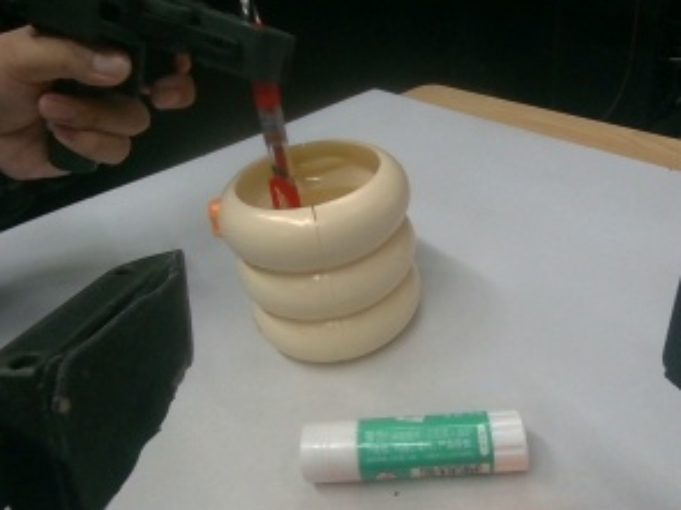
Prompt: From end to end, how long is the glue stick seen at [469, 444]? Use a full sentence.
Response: The overall length of the glue stick seen at [469, 444] works out to 9.5 cm.

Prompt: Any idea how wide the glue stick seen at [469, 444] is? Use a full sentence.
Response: In reality, the glue stick seen at [469, 444] is 2.4 cm wide.

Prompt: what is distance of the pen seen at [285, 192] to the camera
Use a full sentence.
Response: From the viewpoint of this photo, the pen seen at [285, 192] is 27.1 cm away.

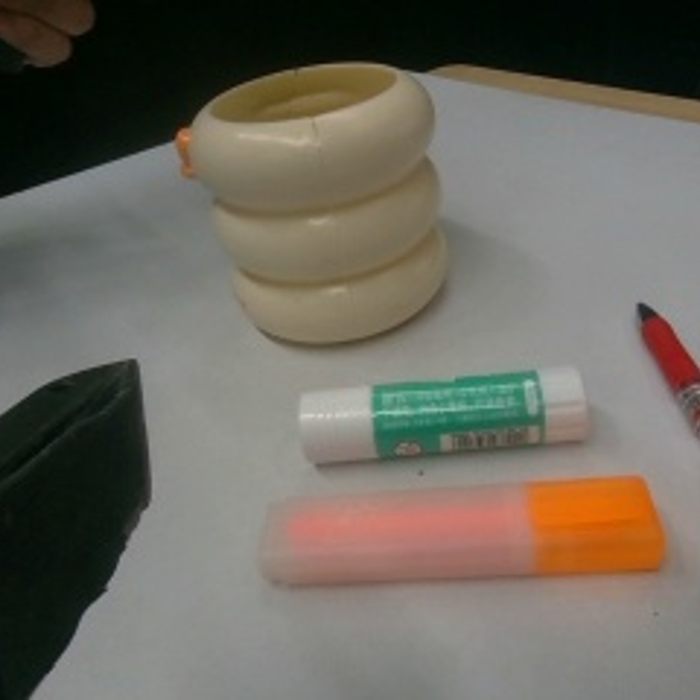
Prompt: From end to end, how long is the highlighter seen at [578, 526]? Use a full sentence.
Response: The overall length of the highlighter seen at [578, 526] works out to 11.2 cm.

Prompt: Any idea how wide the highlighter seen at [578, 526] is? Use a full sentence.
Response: In reality, the highlighter seen at [578, 526] is 2.5 cm wide.

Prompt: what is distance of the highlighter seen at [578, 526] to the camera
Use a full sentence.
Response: From the viewpoint of this photo, the highlighter seen at [578, 526] is 17.4 cm away.

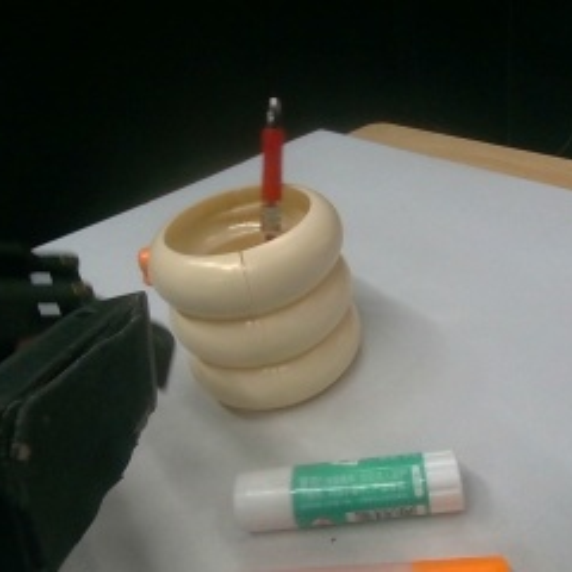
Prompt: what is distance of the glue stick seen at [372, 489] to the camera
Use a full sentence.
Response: From the viewpoint of this photo, the glue stick seen at [372, 489] is 21.2 cm away.

